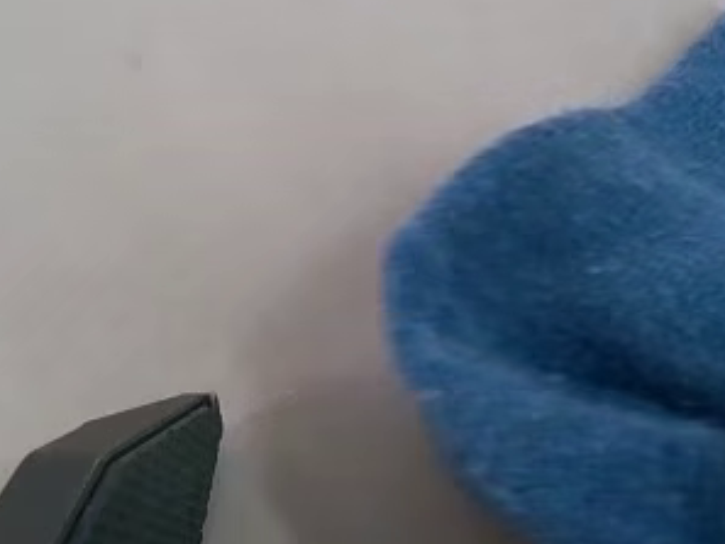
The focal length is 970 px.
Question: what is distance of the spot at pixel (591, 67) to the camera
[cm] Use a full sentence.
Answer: From the viewpoint of this photo, the spot at pixel (591, 67) is 18.6 cm away.

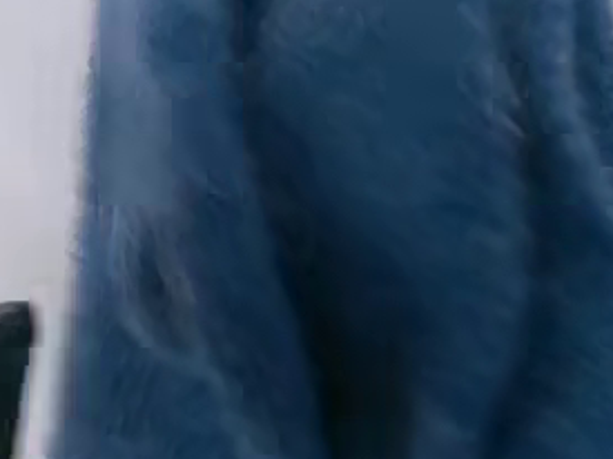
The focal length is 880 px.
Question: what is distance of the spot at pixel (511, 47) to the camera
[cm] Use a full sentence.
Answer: From the viewpoint of this photo, the spot at pixel (511, 47) is 8.7 cm away.

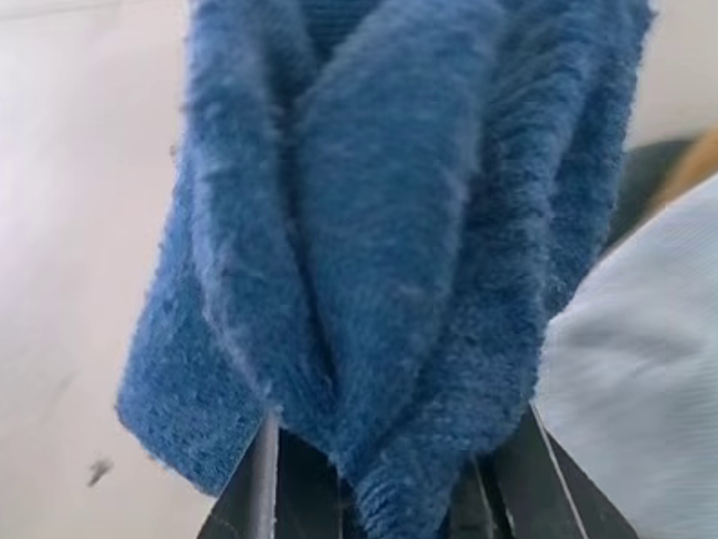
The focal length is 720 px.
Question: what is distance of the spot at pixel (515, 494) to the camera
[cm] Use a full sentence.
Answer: From the viewpoint of this photo, the spot at pixel (515, 494) is 6.3 cm away.

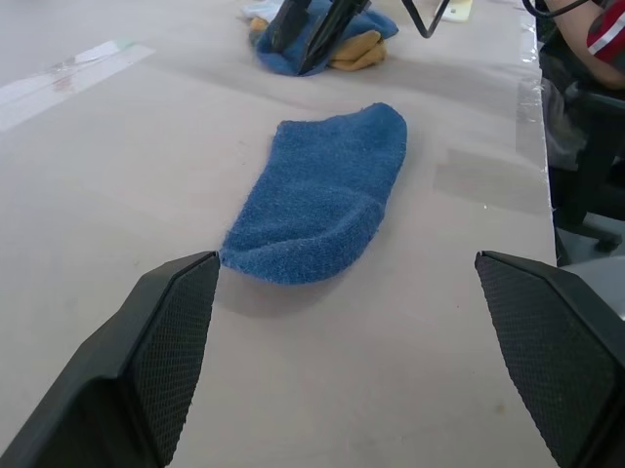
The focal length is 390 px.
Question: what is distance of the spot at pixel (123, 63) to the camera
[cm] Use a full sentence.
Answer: From the viewpoint of this photo, the spot at pixel (123, 63) is 37.8 cm away.

